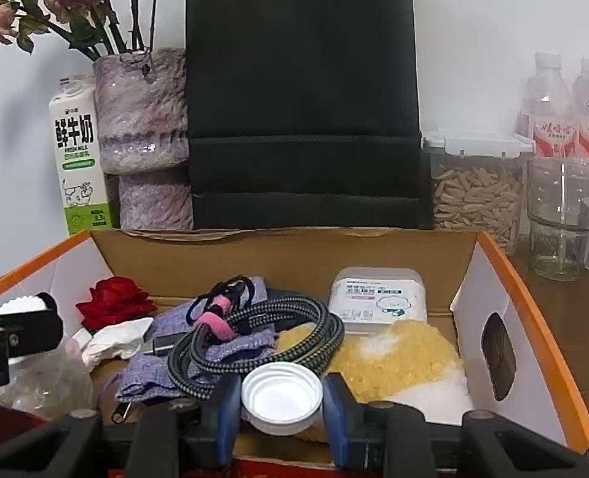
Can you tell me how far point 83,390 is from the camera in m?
0.222

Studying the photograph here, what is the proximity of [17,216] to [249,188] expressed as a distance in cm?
55.2

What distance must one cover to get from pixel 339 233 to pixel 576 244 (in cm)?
25.7

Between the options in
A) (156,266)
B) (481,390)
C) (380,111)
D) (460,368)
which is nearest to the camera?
(460,368)

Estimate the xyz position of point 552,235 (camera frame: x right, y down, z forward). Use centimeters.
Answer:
(25.8, -0.8, 40.6)

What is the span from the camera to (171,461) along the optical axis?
6.9 centimetres

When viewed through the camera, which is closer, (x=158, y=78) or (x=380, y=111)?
(x=380, y=111)

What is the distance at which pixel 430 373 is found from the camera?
0.615 feet

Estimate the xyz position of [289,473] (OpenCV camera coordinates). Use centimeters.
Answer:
(-0.1, 6.9, 12.2)

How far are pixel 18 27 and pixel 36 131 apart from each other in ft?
0.917

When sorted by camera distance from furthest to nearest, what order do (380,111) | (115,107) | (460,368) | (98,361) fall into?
(115,107) > (380,111) > (98,361) > (460,368)

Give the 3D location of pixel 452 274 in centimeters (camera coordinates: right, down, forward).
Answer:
(11.7, 2.5, 32.6)

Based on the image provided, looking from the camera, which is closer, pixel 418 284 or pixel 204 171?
pixel 418 284

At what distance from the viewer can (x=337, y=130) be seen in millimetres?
455

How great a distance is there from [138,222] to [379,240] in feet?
1.119

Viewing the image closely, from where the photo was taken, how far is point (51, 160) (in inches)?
27.67

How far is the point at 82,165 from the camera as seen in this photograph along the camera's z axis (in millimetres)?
569

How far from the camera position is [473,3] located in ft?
1.535

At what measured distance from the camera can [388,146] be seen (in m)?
0.443

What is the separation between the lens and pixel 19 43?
0.451 metres

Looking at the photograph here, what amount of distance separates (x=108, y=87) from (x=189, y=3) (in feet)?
0.448

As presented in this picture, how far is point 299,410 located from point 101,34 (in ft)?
1.663

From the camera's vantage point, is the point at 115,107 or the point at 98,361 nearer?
the point at 98,361
